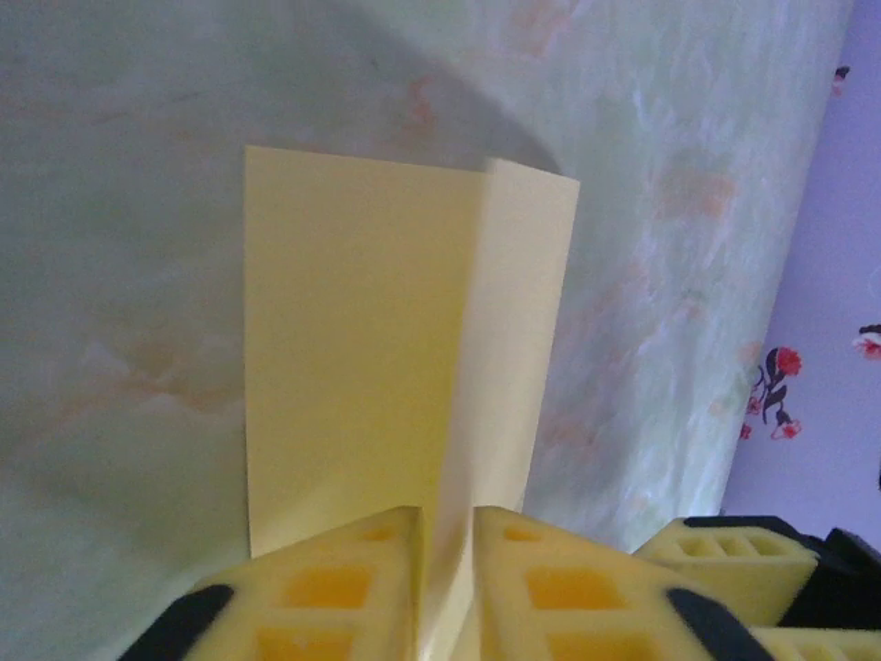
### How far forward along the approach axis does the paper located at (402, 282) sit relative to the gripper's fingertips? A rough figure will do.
Along the gripper's pointing direction, the paper located at (402, 282) lies ahead of the fingertips by 3 centimetres.

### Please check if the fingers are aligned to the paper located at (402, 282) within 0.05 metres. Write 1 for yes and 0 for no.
1

